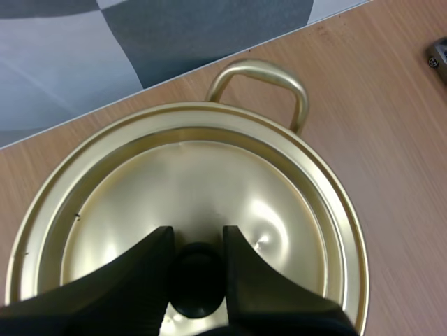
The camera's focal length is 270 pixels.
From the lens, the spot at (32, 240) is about 0.12m away.
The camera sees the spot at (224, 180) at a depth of 0.15m.
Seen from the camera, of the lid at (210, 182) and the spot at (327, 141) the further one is the spot at (327, 141).
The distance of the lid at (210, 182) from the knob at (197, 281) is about 0.05m.
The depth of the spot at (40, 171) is 0.20m.
